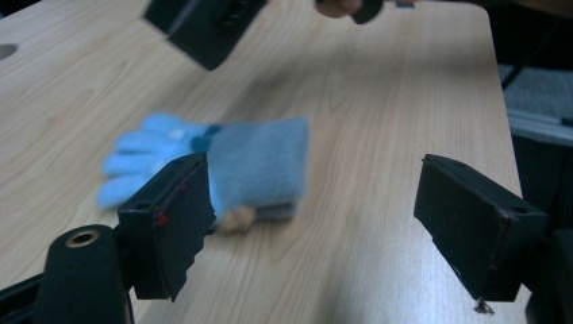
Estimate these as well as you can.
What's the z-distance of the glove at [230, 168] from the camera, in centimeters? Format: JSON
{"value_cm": 16.8}
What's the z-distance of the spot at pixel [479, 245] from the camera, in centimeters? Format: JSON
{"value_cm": 7.2}
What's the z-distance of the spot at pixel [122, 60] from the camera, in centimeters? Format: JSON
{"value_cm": 30.5}
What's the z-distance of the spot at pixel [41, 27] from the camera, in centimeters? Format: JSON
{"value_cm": 37.0}
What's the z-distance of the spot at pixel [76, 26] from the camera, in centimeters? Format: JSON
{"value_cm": 36.7}
